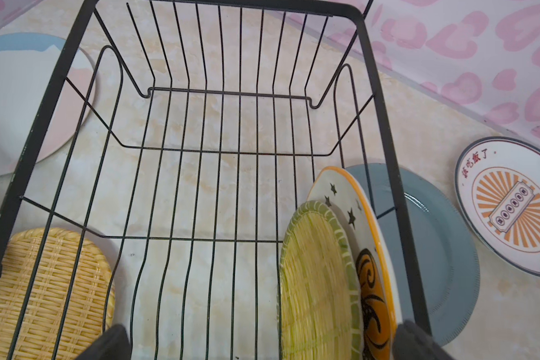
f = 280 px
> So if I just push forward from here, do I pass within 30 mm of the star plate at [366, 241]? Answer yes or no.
No
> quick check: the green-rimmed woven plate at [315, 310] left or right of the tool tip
Right
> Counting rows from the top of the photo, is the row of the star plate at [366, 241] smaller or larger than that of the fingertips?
Smaller
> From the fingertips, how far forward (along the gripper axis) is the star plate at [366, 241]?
60 mm
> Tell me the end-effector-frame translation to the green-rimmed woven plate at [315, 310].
Right by 42 mm / down by 78 mm / forward by 76 mm
